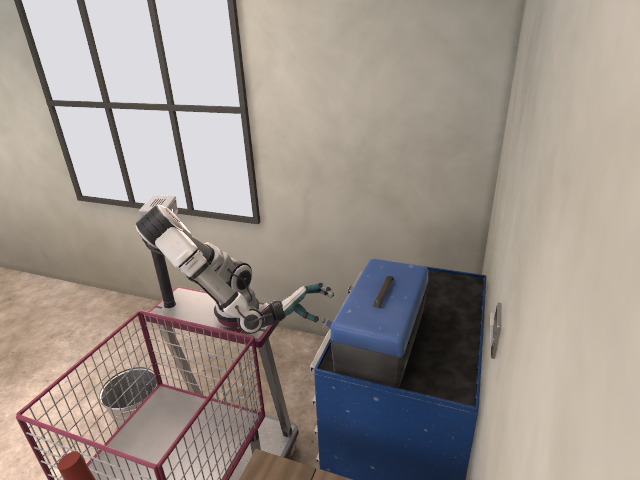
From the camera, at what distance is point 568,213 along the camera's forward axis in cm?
40.2

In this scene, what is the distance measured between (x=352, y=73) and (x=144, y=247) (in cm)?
193.8

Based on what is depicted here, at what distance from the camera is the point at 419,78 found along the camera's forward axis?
6.434 feet

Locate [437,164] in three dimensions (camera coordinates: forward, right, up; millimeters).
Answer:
(2107, 569, 366)

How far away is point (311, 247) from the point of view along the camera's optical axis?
101.91 inches

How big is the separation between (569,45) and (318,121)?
1761 mm

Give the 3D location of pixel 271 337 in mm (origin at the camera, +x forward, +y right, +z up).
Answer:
(2886, -322, -647)

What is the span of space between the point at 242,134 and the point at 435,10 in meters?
1.144

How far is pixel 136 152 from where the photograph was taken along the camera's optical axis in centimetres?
272.1

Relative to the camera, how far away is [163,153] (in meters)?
2.650

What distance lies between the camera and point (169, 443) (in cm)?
159.8

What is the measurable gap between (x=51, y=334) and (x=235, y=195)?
1675mm

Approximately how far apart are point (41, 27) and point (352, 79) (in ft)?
6.264

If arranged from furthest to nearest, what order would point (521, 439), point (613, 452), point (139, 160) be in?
point (139, 160)
point (521, 439)
point (613, 452)

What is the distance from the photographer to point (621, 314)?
23.6 centimetres

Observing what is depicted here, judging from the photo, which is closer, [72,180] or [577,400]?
[577,400]

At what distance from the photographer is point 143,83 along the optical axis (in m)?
2.475

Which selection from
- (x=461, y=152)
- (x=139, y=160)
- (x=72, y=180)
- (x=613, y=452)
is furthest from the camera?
(x=72, y=180)

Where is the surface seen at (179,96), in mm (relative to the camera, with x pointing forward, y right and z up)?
(2431, -785, 802)

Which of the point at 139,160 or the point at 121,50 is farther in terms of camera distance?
the point at 139,160

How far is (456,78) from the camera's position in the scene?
6.262 ft

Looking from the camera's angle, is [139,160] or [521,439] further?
[139,160]

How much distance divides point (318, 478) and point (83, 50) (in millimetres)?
2588
